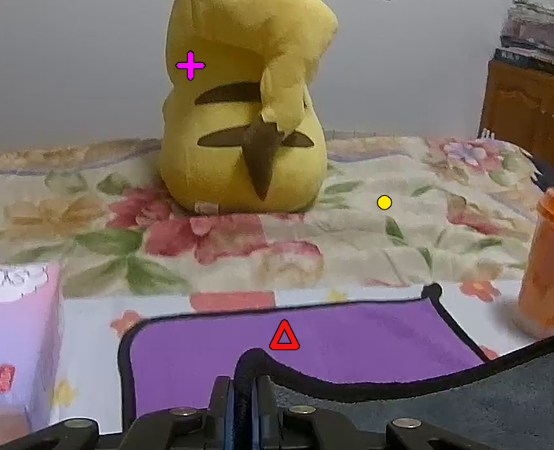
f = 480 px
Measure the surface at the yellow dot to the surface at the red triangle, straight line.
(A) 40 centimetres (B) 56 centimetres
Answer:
(A)
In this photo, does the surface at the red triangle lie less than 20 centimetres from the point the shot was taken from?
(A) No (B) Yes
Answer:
(A)
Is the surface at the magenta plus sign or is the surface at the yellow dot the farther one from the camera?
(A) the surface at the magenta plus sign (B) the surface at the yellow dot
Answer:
(B)
